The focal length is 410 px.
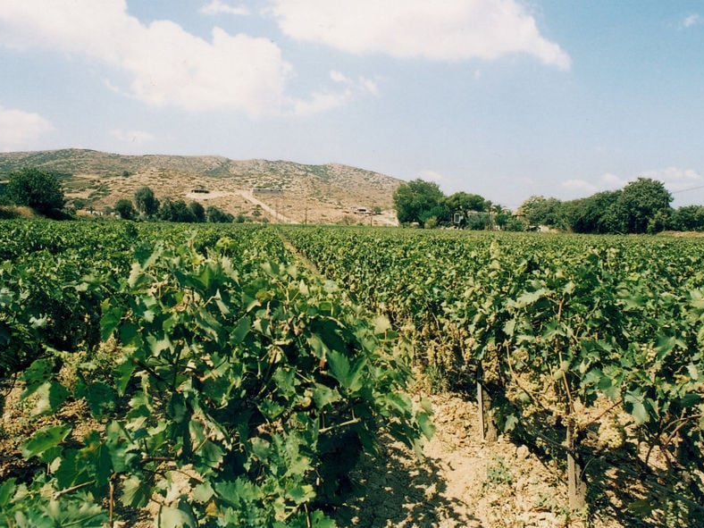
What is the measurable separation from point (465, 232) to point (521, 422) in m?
48.2

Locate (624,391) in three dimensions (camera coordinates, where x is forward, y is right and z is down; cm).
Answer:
(297, 201, 94)

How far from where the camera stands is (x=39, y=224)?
2540 centimetres

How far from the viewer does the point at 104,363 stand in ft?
19.5

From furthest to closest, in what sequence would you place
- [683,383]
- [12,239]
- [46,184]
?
[46,184] > [12,239] > [683,383]

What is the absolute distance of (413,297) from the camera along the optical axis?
690 centimetres

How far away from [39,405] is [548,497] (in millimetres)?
4090

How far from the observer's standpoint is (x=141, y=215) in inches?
2638

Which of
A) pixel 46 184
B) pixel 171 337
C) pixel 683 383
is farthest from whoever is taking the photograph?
pixel 46 184

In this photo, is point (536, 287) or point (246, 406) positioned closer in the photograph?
point (246, 406)

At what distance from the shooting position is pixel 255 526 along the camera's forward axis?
1.57 metres

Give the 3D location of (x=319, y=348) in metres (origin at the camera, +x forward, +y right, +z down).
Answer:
(1.91, -0.15, 0.40)

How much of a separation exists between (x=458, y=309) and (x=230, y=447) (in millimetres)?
3459

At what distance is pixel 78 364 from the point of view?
2302 mm

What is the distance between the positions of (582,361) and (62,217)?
6274cm

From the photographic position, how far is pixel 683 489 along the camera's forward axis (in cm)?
360

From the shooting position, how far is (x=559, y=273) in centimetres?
362

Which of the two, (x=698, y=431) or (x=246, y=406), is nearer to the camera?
(x=246, y=406)

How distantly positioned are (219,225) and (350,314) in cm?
4069

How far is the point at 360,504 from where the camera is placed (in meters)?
3.77

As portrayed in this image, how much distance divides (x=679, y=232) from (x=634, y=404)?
6417 cm

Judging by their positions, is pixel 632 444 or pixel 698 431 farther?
pixel 632 444

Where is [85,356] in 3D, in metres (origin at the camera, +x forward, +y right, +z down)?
(4.48, -2.88, 1.01)
